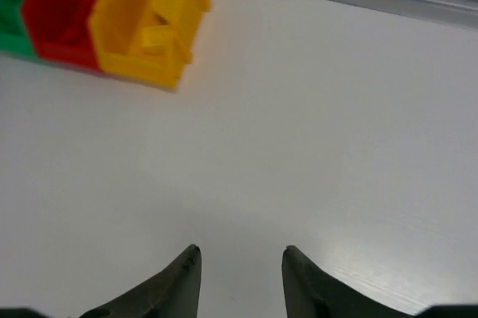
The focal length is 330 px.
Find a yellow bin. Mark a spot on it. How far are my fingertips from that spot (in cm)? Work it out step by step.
Where the fingertips would meet: at (241, 252), depth: about 14.9 cm
Yellow bin: at (143, 37), depth: about 47.1 cm
Forward = object depth - fingertip depth = 47.1 - 14.9 = 32.2 cm
Right of the fingertips: about -14.7 cm
Down from the fingertips: about -26.1 cm
Total distance = sqrt(forward^2 + right^2 + down^2) = sqrt(32.2^2 + (-14.7)^2 + (-26.1)^2) = 44.0 cm
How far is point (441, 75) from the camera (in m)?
0.411
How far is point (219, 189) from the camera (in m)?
0.440
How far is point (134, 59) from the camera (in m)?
0.445
